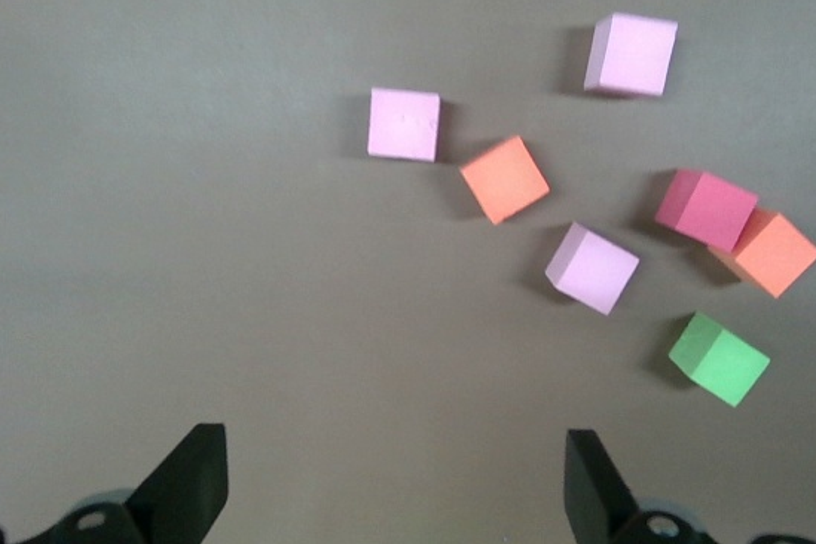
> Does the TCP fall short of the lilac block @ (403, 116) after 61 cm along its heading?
No.
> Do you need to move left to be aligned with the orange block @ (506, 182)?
No.
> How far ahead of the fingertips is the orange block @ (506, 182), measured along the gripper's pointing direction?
Approximately 38.4 cm.
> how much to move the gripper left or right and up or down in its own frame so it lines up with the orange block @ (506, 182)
7.8 cm right and 8.4 cm up.
